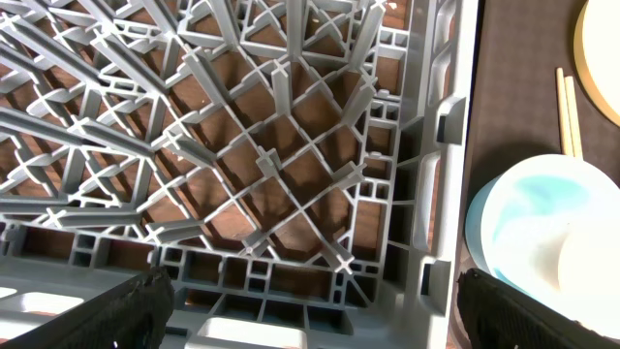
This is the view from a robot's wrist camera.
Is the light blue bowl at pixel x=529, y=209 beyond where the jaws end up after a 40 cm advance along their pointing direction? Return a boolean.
False

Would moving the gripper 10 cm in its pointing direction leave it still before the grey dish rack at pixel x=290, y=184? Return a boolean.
True

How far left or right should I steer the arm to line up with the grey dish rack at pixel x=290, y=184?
Left: 1.8 cm

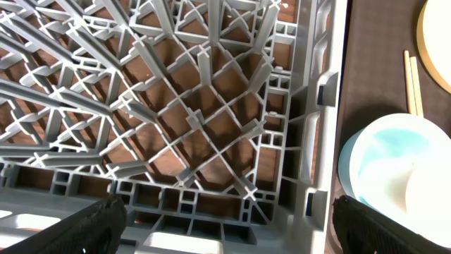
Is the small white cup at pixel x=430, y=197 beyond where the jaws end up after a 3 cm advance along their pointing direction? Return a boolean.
True

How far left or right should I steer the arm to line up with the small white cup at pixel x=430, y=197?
Right: 16.3 cm

